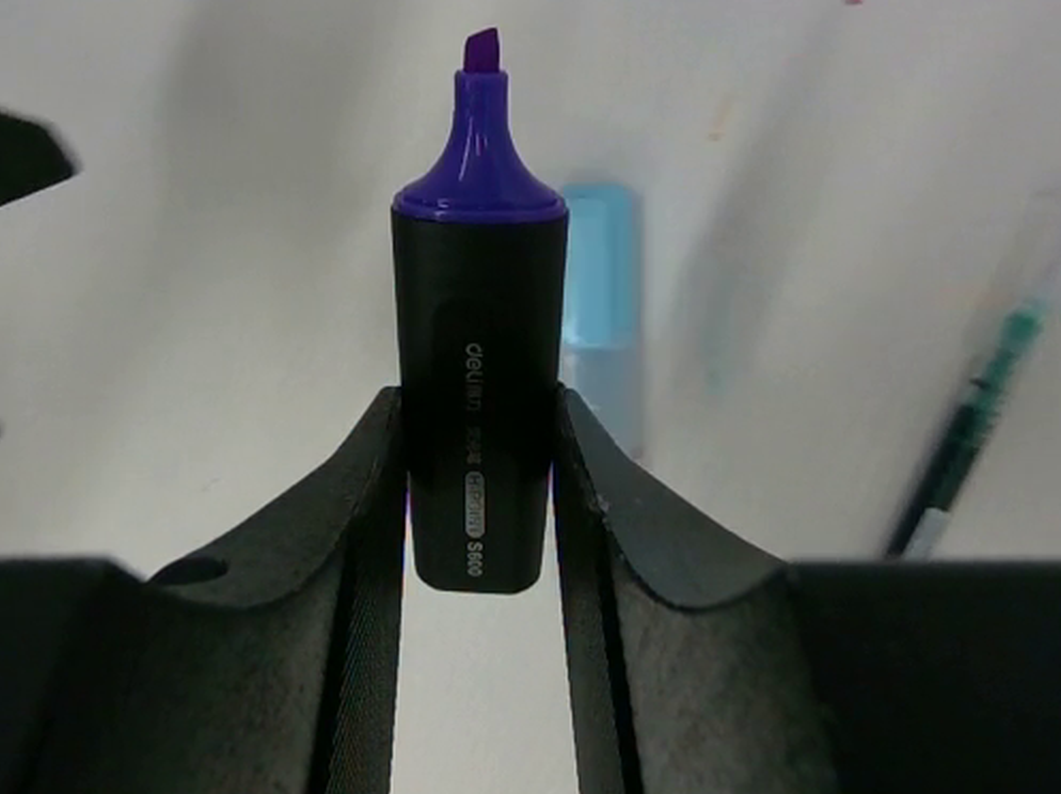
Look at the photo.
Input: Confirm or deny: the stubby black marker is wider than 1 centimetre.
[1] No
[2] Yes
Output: 2
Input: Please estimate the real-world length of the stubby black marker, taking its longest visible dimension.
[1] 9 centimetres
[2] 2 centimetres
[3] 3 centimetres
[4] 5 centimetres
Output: 1
